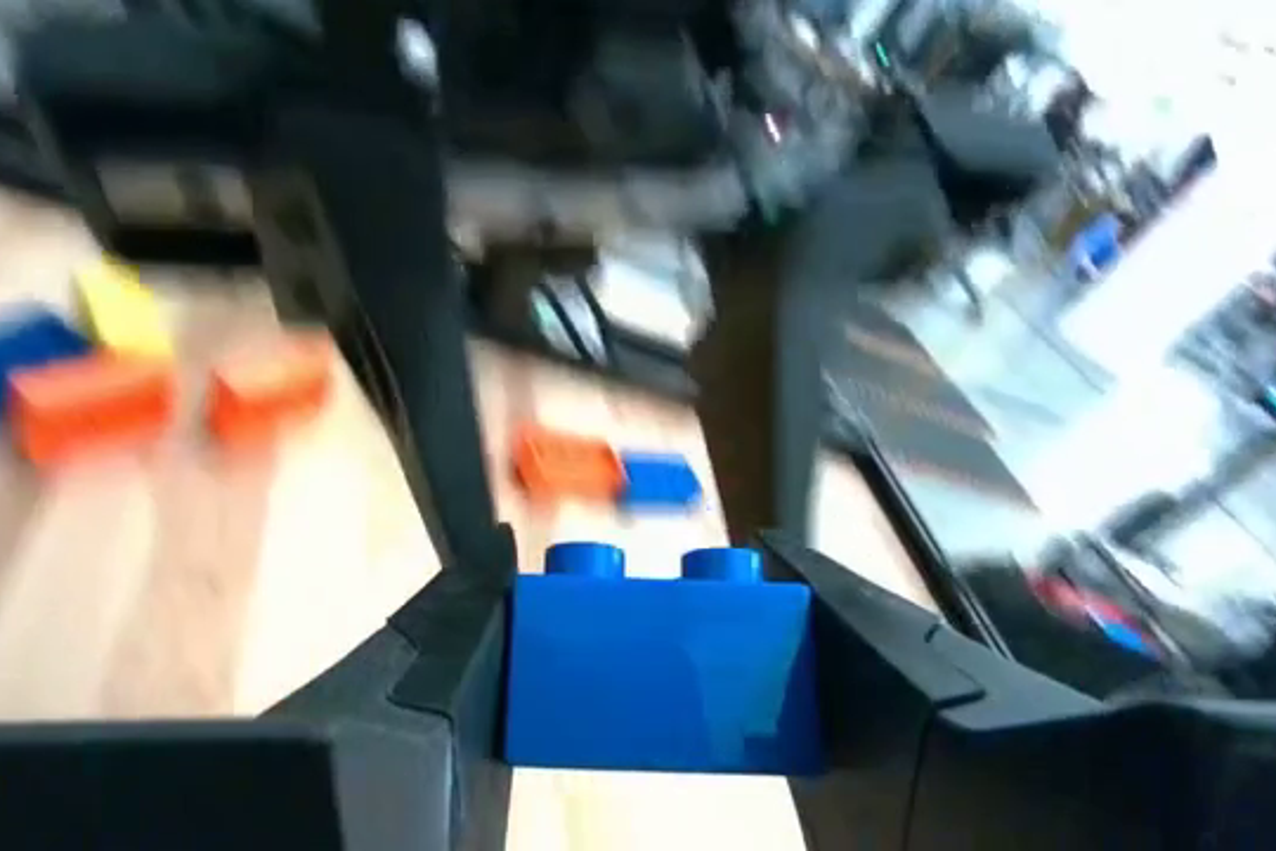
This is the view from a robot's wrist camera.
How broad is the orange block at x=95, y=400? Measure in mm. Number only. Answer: 40
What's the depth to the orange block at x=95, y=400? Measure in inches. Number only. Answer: 13.4
